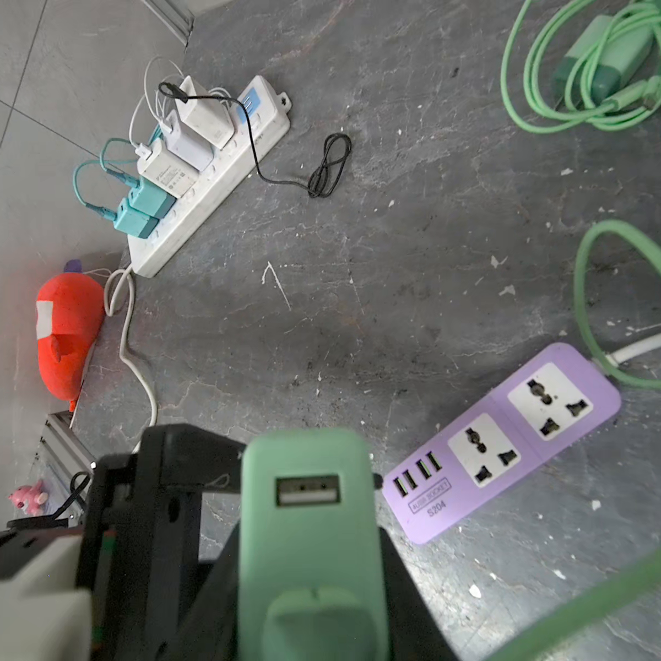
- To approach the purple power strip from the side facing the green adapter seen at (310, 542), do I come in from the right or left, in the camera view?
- Left.
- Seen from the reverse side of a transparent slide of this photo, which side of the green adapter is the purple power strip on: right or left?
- Left.
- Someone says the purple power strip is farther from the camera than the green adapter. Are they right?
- Yes.
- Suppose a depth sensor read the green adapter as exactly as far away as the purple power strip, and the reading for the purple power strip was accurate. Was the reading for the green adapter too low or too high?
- Too high.
